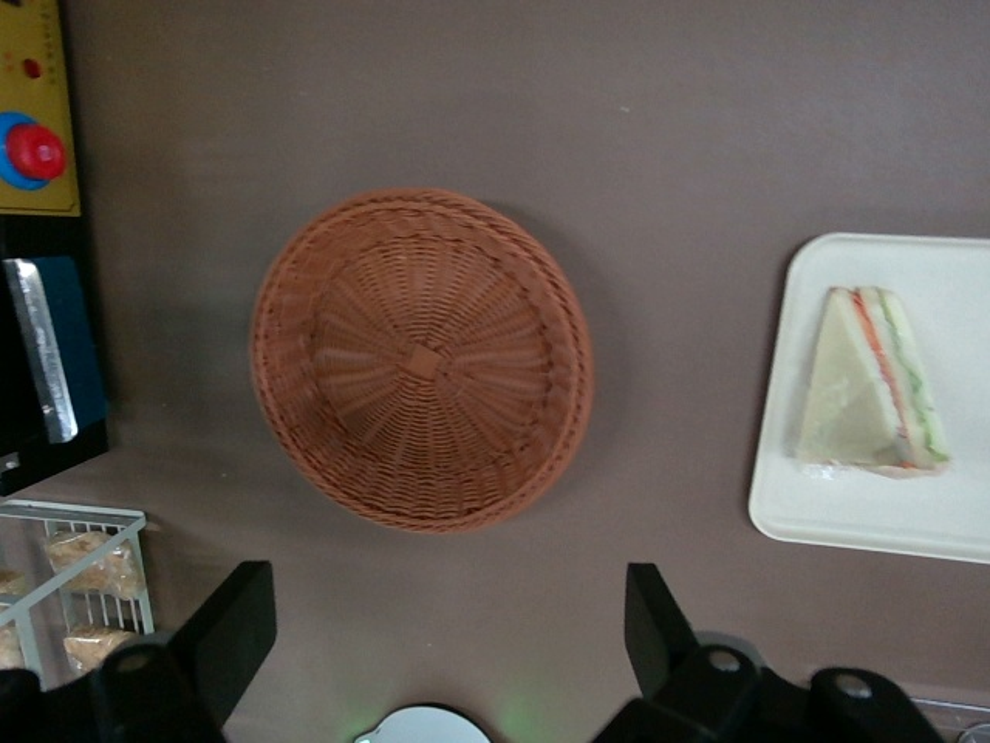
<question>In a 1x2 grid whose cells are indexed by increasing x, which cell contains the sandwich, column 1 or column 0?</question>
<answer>Column 1</answer>
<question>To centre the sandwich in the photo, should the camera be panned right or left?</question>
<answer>Right</answer>
